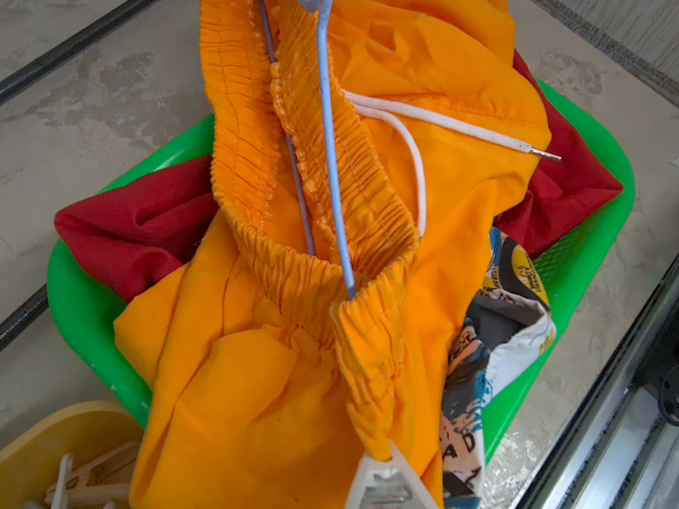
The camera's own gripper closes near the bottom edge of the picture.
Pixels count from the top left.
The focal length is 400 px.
how far forward along the tool axis is the green basket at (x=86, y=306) relative to the finger tips
Report lengths in m. No need to be exact. Leave out the unit.
Answer:
0.12
Does the green basket lie on the left-hand or right-hand side of the gripper?
Answer:
left
